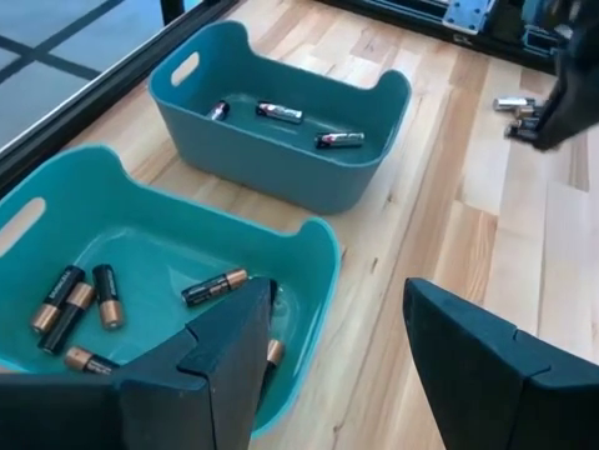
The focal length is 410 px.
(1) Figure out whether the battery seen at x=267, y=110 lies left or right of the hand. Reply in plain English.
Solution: To line up with the battery seen at x=267, y=110, the gripper must shift left.
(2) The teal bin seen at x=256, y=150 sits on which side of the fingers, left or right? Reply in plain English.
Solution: In this image, the teal bin seen at x=256, y=150 sits on the gripper's left.
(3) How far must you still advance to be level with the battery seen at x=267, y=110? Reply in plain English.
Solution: Moving straight along its axis, the tool tip reaches the level of the battery seen at x=267, y=110 after 34.6cm.
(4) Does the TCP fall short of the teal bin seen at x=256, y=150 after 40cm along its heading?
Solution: No.
